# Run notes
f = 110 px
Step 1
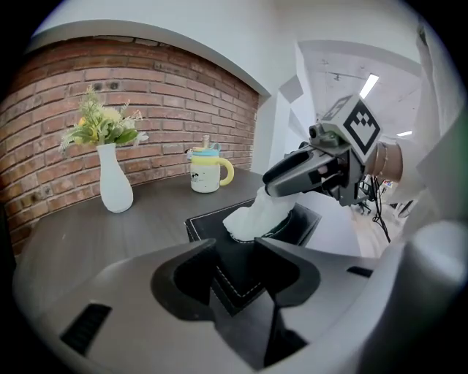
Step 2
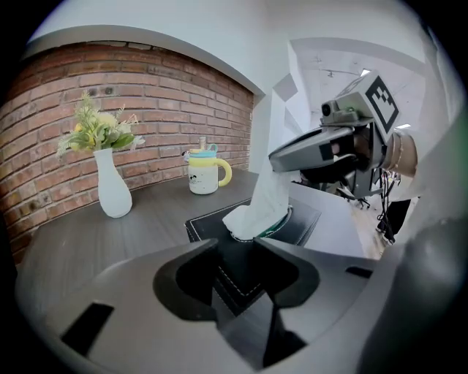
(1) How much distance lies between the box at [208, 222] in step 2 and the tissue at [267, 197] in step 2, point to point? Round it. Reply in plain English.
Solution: approx 3 in
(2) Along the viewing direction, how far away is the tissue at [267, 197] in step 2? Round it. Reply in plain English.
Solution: Its depth is about 5 in.
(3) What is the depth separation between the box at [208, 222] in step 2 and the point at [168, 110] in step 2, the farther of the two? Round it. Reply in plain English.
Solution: Close to 11 in.
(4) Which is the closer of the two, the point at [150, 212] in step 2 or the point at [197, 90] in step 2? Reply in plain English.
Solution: The point at [150, 212] in step 2.
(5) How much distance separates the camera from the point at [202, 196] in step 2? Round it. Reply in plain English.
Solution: Somewhere near 16 in.
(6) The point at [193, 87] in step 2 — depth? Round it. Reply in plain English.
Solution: 19 in.
